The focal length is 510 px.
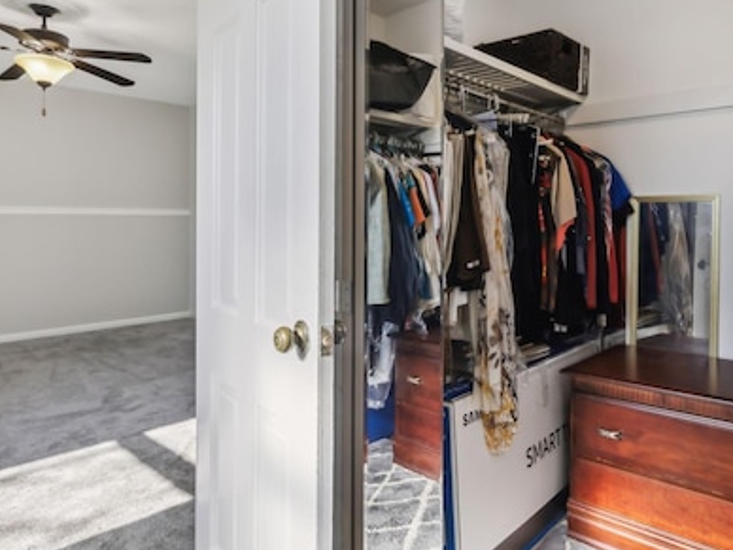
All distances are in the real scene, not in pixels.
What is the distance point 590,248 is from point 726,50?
1011 mm

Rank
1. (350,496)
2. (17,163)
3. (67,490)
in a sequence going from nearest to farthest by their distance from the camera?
(350,496) → (67,490) → (17,163)

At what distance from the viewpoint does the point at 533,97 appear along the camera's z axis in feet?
7.44

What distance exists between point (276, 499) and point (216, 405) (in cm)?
40

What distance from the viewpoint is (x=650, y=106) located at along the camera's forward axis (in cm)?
214

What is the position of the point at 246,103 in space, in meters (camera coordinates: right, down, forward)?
(-0.29, -0.43, 1.27)

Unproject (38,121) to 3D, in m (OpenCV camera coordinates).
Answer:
(-3.25, -1.56, 5.32)

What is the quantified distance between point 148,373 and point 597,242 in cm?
359

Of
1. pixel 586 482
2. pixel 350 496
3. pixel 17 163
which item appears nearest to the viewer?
pixel 350 496

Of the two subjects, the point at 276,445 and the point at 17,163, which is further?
the point at 17,163

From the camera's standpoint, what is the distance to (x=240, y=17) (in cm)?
128

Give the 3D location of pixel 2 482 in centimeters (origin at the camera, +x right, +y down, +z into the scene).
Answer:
(-164, 93, 260)

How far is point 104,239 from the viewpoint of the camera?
589 centimetres

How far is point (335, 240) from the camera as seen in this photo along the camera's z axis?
3.50 ft

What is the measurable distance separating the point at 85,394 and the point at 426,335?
10.7 feet

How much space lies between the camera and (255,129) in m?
1.22

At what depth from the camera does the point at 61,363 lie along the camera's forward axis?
461cm

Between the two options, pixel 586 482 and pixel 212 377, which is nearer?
pixel 212 377

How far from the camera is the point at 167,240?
6.37 metres

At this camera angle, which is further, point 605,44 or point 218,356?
point 605,44

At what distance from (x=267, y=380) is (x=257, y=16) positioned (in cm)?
85

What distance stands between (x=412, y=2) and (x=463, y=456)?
4.46 feet

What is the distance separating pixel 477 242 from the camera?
1.62m
